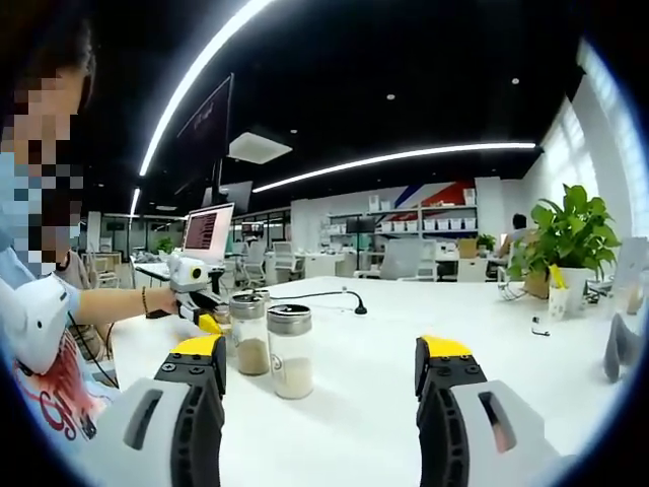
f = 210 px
Input: Which one's nearer, the white table near (384, 356) or the spot at pixel (306, 62)?
Output: The white table near (384, 356).
Input: In this picture, how far from the camera is the laptop screen near (208, 231)?
Output: Around 2.6 feet.
Input: Is the camera closer to the spot at pixel (245, 278) than to the spot at pixel (263, 226)? True or false?
Output: True.
Input: Let me know the depth of the spot at pixel (293, 411).
Output: Around 0.7 feet.
Input: Say the depth of the spot at pixel (336, 353).
Output: Around 1.2 feet.
Input: If I drew a straight line from the laptop screen near (208, 231) to the white table near (384, 356), how long would it be?
Output: Around 2.6 feet.
Input: Give the 3D distance separating the spot at pixel (245, 278) and the spot at pixel (306, 62).
Output: Around 9.3 feet.
